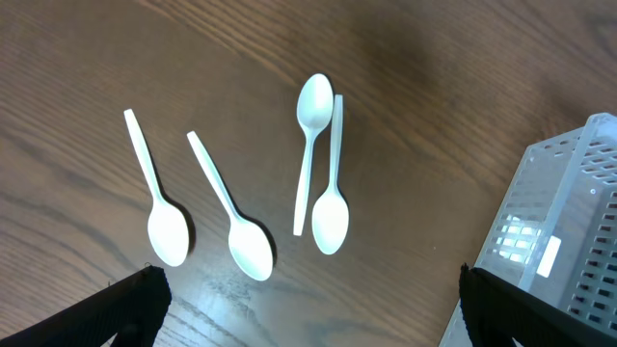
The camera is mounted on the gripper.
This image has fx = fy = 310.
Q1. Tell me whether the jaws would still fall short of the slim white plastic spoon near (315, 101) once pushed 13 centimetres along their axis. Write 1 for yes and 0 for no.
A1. 1

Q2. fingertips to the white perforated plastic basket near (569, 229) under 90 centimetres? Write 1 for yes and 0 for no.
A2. 1

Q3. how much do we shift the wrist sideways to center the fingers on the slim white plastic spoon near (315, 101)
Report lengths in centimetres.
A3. 0.5 centimetres to the right.

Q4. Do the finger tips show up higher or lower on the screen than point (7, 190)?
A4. Lower.

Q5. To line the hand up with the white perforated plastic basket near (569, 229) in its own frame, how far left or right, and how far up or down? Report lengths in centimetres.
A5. 28.8 centimetres to the right, then 13.5 centimetres down.

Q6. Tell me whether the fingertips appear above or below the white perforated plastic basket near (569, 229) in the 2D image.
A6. Below.

